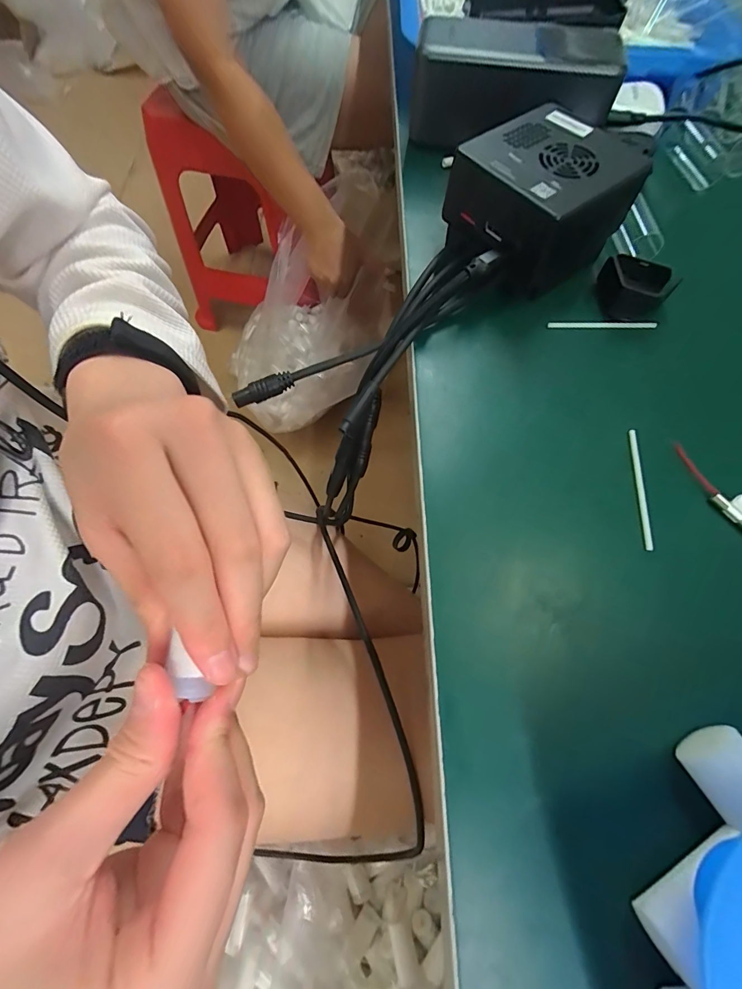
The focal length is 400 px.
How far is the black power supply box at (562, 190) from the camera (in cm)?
22.5
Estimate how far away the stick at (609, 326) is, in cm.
22.3
